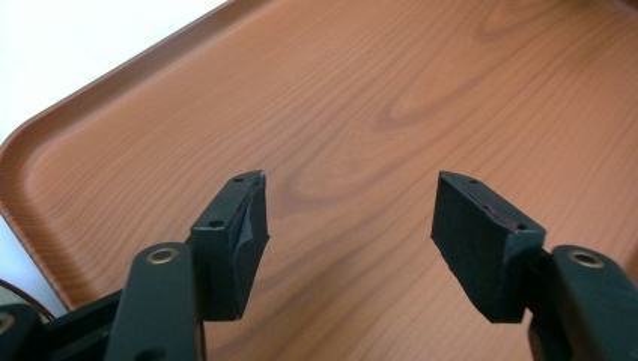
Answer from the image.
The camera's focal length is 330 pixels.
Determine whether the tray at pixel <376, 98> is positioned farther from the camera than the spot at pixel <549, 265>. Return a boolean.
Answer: true
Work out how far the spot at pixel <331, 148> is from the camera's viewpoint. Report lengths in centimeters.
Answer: ~18.0 cm
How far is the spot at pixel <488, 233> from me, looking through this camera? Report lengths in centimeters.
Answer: ~7.7 cm
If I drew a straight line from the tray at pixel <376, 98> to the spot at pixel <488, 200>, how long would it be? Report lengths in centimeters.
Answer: ~12.4 cm
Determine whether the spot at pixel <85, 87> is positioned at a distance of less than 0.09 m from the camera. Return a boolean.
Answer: false
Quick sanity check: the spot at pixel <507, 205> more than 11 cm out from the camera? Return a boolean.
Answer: false
